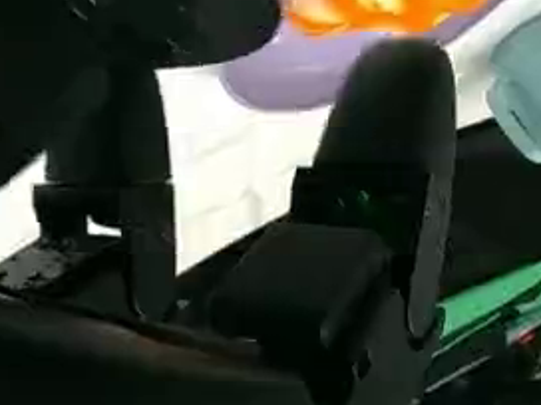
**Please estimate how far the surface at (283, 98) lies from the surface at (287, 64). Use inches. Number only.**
0.6

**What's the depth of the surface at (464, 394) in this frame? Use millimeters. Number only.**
3312

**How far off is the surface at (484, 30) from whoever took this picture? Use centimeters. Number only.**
50.0

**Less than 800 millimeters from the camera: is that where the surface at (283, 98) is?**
yes

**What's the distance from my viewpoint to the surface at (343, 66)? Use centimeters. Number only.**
40.8

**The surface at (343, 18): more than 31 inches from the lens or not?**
no

